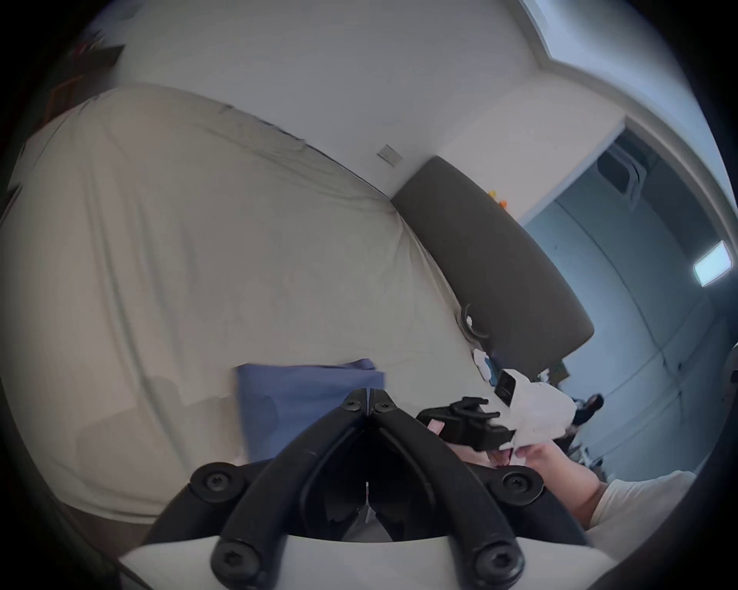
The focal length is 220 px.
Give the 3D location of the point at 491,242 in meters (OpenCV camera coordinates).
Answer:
(0.615, -0.269, 0.971)

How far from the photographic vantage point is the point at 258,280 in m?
0.334

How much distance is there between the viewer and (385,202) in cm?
133.0

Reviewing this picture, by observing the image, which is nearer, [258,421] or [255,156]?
[258,421]

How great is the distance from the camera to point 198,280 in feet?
0.830

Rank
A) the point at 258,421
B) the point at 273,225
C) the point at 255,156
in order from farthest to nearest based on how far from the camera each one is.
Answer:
the point at 255,156 → the point at 273,225 → the point at 258,421

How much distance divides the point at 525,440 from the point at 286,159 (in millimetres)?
1032

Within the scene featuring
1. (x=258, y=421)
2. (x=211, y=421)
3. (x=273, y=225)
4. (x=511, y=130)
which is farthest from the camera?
(x=511, y=130)

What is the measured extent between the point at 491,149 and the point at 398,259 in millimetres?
1071

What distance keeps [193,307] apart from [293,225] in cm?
32.9

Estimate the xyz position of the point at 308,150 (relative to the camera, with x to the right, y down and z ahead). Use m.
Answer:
(-0.331, -0.788, 0.990)

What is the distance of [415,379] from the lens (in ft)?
1.528

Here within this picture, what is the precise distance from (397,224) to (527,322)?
0.824 meters

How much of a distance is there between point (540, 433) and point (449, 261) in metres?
1.036

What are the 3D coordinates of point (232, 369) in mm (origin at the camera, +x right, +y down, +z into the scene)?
(-169, 91, 227)

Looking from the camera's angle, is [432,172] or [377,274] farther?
[432,172]

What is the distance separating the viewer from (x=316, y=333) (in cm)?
35.9

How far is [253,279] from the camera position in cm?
32.8

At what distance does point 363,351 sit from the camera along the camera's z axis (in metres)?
0.409

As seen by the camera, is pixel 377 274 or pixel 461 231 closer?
pixel 377 274

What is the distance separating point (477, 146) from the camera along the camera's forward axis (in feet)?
3.732

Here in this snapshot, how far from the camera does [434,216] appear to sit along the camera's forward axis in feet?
4.123

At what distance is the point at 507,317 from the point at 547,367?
29.8 centimetres
